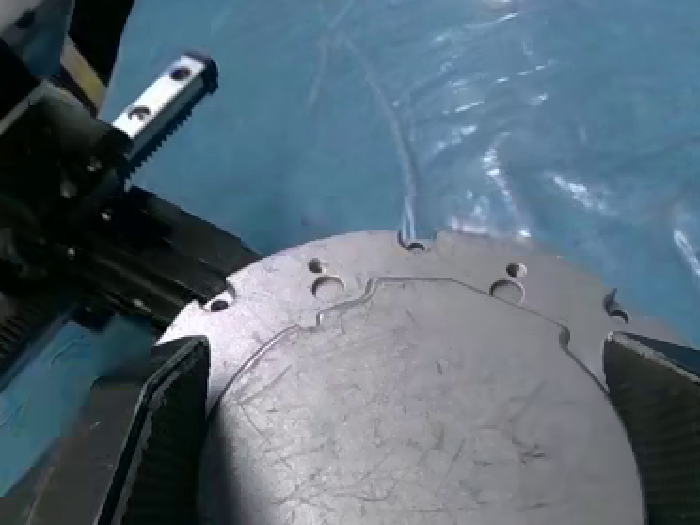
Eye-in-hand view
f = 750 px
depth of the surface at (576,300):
11 centimetres
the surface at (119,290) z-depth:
19 centimetres
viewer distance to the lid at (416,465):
9 centimetres
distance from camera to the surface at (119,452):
7 centimetres
